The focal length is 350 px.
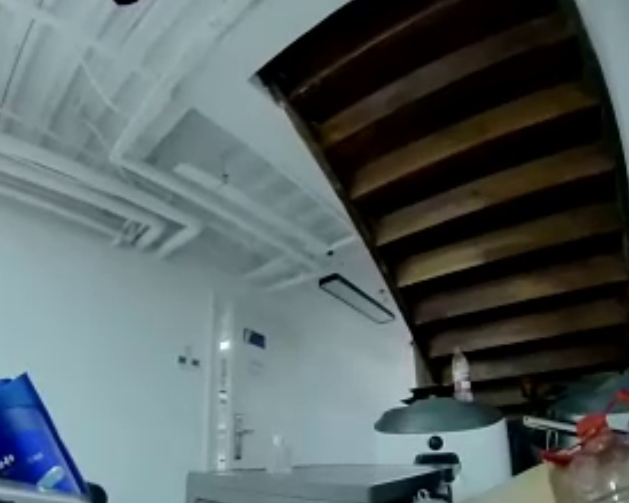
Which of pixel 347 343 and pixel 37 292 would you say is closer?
pixel 37 292

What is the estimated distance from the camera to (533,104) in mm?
1432

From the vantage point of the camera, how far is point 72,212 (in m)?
1.87

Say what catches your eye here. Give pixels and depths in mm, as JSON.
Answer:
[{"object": "bottle", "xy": [40, 449], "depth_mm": 138}]

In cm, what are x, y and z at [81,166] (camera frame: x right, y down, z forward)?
(-116.9, -51.7, 163.2)

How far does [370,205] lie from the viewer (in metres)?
1.90

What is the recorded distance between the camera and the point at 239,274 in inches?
117.69

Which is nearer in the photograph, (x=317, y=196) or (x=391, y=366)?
(x=317, y=196)

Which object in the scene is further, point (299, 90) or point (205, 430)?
point (205, 430)

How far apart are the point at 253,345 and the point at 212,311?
45.3 centimetres

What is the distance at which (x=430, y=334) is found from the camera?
2.20m

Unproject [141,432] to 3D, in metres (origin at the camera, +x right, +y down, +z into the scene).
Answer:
(-1.073, 1.067, 1.741)

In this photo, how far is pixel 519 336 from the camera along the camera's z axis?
1.89m

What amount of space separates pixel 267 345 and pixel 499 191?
6.807 ft

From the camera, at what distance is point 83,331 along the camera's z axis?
1759mm

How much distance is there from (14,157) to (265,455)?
2.60m

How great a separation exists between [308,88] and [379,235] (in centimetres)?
80.4

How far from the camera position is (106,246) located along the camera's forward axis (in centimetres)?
212.5
